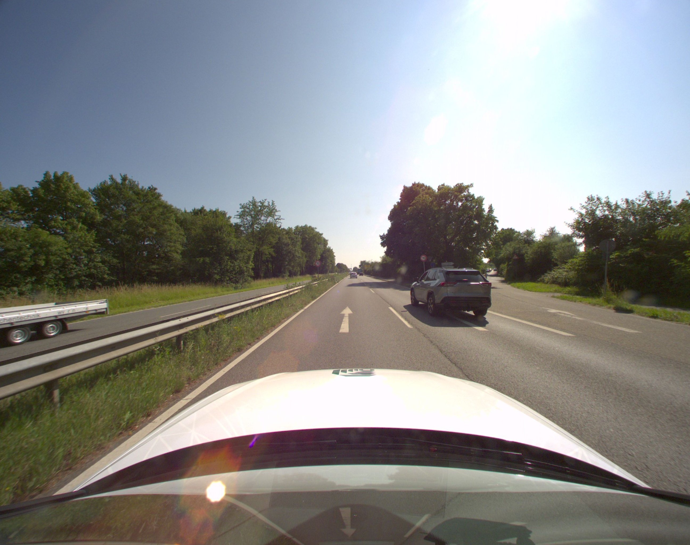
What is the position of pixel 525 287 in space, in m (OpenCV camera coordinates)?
(16.31, 1.54, 24.04)

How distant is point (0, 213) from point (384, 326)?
104 feet

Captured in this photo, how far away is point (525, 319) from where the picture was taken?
27.3ft

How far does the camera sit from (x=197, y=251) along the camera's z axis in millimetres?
29197

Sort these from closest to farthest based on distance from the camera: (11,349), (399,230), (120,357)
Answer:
(120,357) < (11,349) < (399,230)

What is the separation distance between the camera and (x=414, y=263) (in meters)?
39.8

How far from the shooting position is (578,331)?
6.70m

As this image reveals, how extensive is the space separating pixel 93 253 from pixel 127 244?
17.3 feet

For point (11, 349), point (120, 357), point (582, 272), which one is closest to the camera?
point (120, 357)

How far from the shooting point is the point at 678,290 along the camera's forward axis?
1229 centimetres

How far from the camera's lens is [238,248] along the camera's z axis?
31.5 meters

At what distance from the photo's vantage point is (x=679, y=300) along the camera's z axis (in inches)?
473

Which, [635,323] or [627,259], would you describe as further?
[627,259]

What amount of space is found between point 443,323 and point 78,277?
30537 mm

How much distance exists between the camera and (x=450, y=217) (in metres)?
34.9

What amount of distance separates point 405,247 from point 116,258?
35.3 meters

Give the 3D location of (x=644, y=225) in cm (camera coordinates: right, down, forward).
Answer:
(1812, -278, 1590)

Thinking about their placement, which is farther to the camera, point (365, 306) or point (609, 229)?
point (609, 229)

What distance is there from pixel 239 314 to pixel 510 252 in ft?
142

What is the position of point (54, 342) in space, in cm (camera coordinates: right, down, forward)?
(-821, 198, 719)

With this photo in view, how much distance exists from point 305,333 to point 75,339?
22.3 feet

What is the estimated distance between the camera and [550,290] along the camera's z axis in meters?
20.3

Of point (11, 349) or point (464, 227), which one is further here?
point (464, 227)
